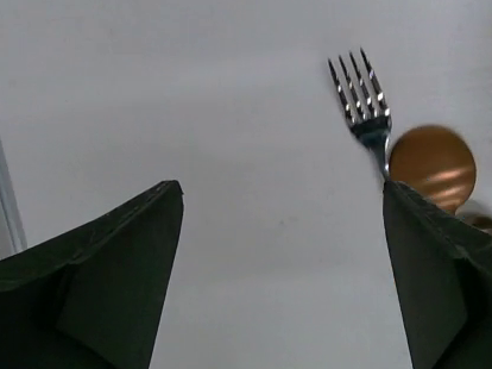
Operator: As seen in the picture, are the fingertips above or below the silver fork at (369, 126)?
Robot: In the picture, the fingertips are below the silver fork at (369, 126).
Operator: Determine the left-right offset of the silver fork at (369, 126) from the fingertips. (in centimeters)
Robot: My estimate is 5.0 centimeters right.
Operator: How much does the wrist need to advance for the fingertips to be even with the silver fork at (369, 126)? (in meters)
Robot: Looks like 0.103 meters.
